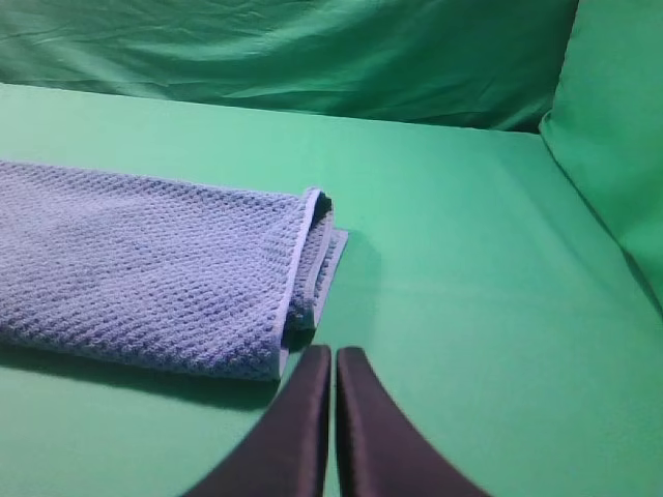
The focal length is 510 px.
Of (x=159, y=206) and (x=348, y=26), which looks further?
(x=348, y=26)

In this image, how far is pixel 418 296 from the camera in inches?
16.65

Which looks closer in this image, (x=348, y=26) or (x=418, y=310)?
(x=418, y=310)

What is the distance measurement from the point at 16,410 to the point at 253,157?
1.204 feet

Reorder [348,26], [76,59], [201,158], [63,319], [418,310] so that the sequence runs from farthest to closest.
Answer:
[76,59]
[348,26]
[201,158]
[418,310]
[63,319]

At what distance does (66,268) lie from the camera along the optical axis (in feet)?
1.28

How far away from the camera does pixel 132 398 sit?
1.099 ft

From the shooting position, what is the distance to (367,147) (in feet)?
2.12

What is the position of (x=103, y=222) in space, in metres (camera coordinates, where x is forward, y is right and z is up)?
(0.444, -0.197, 0.012)

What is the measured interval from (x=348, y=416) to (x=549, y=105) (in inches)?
27.87

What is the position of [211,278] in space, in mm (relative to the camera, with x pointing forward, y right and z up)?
(390, -91, -32)

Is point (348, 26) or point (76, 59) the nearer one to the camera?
point (348, 26)

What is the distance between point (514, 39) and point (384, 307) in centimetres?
44.3

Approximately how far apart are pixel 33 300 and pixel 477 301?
13.18 inches

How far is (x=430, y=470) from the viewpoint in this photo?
0.233 feet

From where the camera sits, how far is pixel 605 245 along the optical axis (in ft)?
1.61

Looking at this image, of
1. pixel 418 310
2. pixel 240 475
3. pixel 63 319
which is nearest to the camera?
pixel 240 475

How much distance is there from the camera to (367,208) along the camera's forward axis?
52.8cm

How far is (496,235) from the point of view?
0.50 metres

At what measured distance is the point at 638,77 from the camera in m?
0.47

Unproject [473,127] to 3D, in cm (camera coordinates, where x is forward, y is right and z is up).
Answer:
(74.1, 20.6, 15.6)

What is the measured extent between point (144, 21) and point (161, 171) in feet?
0.94

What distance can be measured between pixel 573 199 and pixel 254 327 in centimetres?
39.7
